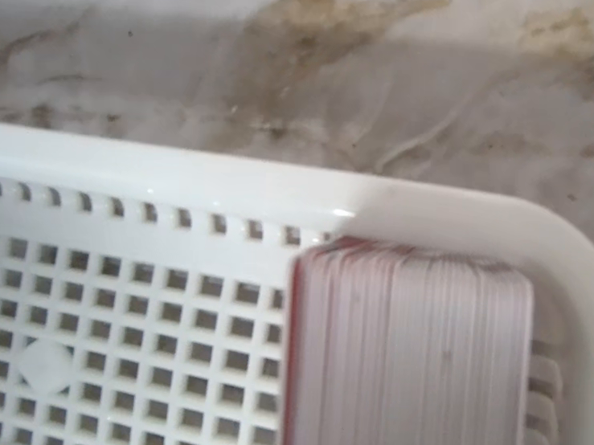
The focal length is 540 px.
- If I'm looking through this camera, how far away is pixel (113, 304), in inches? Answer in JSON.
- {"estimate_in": 6.2}
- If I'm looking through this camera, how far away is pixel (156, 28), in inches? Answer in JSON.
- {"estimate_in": 6.0}
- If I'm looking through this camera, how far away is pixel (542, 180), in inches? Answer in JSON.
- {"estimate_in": 4.2}
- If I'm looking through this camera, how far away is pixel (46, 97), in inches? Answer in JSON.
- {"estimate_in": 6.6}
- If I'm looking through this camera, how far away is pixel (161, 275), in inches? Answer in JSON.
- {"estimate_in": 5.8}
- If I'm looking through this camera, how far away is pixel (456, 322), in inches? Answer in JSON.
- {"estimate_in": 2.4}
